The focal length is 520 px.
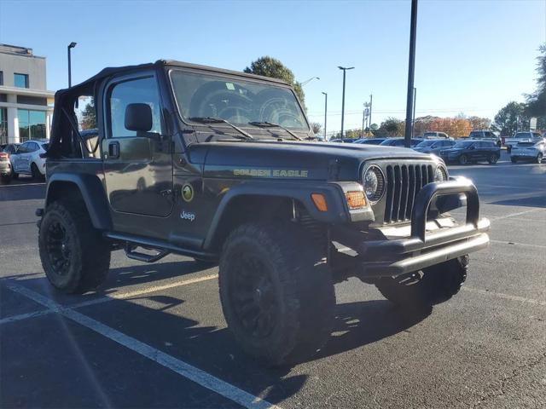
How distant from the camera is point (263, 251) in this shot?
3.35 metres

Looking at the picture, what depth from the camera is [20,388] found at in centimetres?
325

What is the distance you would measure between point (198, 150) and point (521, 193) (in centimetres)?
1376

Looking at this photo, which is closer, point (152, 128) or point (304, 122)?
point (152, 128)

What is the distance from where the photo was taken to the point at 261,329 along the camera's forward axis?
3520mm

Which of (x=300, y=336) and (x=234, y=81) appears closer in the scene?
(x=300, y=336)

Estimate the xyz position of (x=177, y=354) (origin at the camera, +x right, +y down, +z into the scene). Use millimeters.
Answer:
(-682, 1073, 3754)

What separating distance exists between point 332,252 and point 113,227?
7.28ft

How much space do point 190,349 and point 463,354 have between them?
1968 mm

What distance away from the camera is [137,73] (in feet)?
15.0

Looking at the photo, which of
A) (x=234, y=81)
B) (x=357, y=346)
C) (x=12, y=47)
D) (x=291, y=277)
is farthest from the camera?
(x=12, y=47)

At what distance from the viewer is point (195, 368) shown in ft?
11.5

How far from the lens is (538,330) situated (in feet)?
13.8

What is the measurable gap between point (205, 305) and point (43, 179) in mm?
16250

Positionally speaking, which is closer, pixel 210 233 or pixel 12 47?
pixel 210 233

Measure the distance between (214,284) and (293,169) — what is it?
2651mm

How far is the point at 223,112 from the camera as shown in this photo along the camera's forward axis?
14.8 ft

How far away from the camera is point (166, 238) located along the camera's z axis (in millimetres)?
4293

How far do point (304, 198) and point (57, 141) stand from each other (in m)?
3.57

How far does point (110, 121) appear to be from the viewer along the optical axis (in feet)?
16.0

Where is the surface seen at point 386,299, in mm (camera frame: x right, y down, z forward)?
(1103, 928, 5109)

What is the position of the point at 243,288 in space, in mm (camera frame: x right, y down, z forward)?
(-205, 586, 3650)

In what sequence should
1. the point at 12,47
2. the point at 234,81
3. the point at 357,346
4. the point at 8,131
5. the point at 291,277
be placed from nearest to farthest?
the point at 291,277
the point at 357,346
the point at 234,81
the point at 8,131
the point at 12,47
